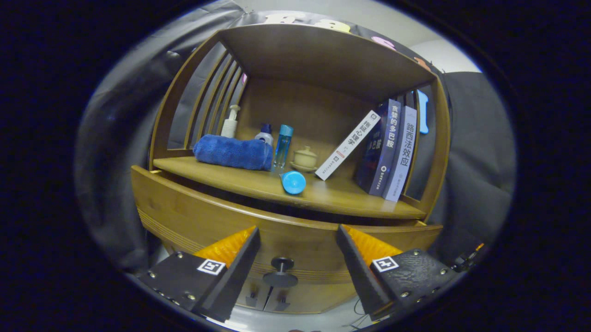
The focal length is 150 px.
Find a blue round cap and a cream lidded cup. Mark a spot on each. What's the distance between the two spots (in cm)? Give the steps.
Blue round cap: at (293, 182), depth ≈ 20.1 cm
Cream lidded cup: at (305, 157), depth ≈ 41.6 cm
Difference across the image ≈ 6.6 cm
Depth difference = 41.6 - 20.1 = 21.5 cm
Distance = sqrt(difference across the image^2 + depth difference^2) = sqrt(6.6^2 + 21.5^2) = 22.5 cm
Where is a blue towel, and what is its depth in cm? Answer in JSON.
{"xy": [232, 152], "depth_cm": 27.1}
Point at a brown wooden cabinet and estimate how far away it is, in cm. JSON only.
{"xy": [194, 216], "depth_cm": 13.6}
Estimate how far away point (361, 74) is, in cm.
32.4
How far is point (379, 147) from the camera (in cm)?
31.1
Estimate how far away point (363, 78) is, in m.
0.343
